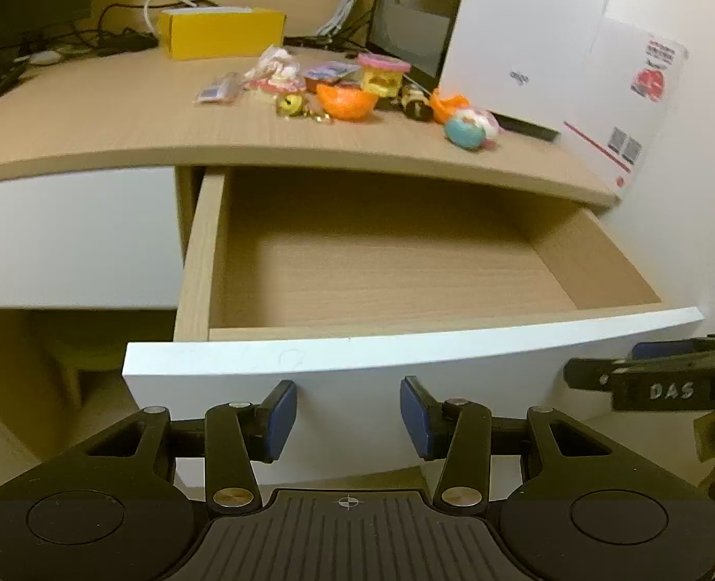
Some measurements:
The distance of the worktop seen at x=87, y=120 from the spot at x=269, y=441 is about 35.3 centimeters.
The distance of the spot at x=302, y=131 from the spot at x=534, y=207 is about 33.1 centimeters.
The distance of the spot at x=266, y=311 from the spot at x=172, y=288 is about 11.0 centimeters.
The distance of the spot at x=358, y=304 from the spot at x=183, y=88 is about 30.9 centimeters.
